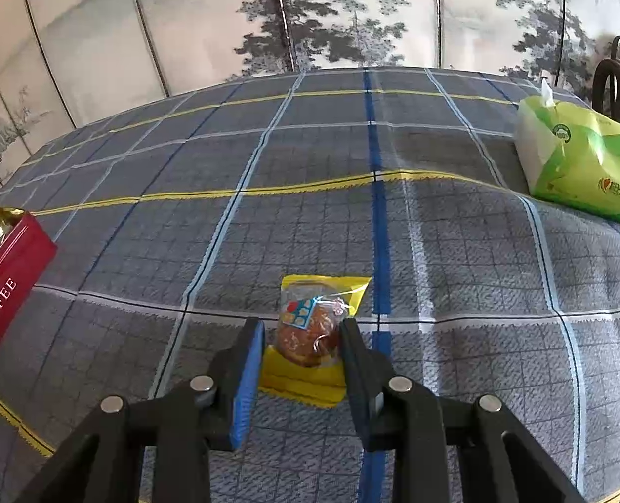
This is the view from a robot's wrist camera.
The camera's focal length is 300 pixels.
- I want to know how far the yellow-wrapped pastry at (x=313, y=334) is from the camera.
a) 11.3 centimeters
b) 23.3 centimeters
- a
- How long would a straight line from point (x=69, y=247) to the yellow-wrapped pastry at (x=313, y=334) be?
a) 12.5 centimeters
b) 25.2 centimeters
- b
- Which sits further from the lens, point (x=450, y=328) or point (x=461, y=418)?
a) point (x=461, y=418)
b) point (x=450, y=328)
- b
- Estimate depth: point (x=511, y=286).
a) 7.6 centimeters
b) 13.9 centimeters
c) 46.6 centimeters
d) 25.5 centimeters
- b
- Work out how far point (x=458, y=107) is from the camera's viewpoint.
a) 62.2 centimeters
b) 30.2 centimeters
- b
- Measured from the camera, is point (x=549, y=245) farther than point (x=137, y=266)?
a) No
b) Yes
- a
